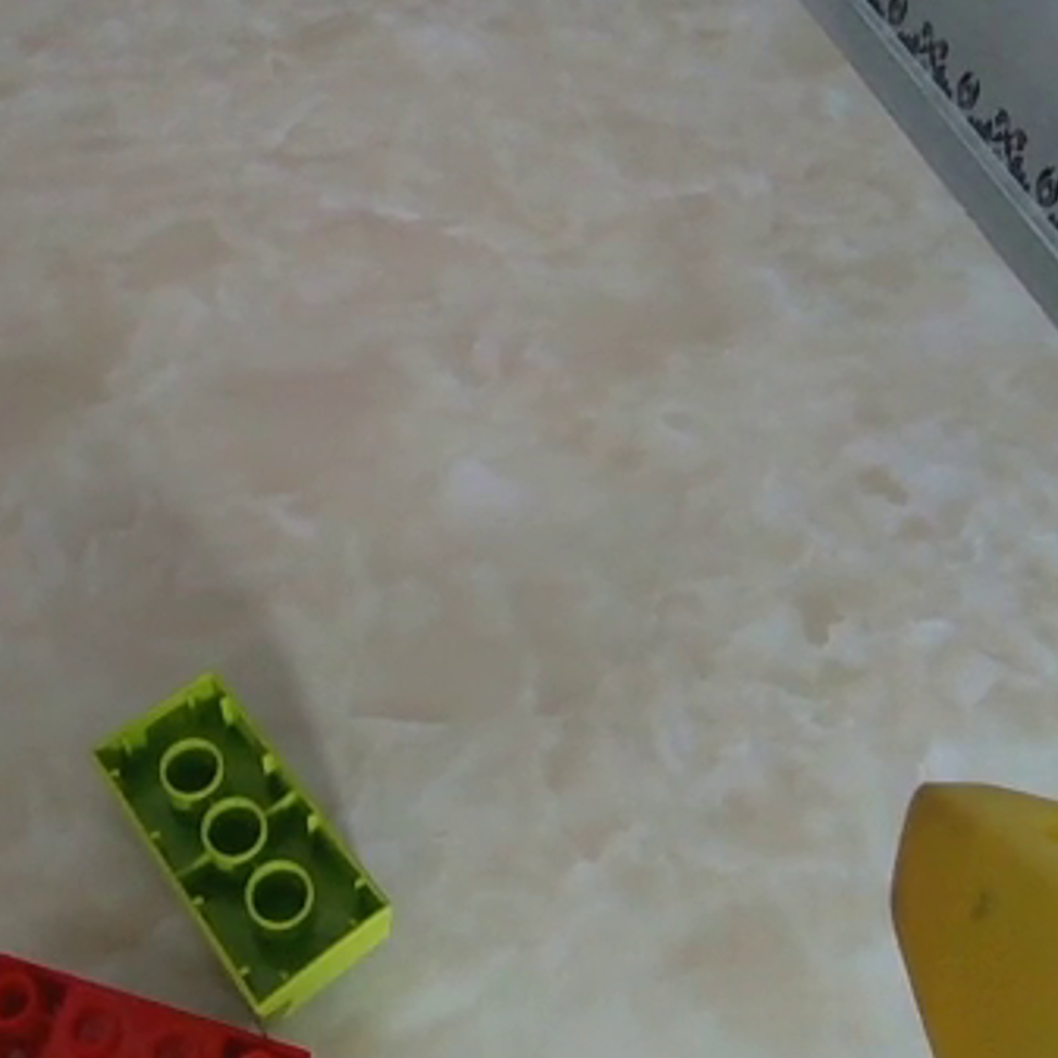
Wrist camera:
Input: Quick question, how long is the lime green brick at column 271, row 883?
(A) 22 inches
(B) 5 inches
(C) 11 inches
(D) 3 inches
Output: D
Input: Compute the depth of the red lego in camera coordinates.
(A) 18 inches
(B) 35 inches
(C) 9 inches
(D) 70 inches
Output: C
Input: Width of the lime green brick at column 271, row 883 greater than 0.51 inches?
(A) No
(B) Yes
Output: B
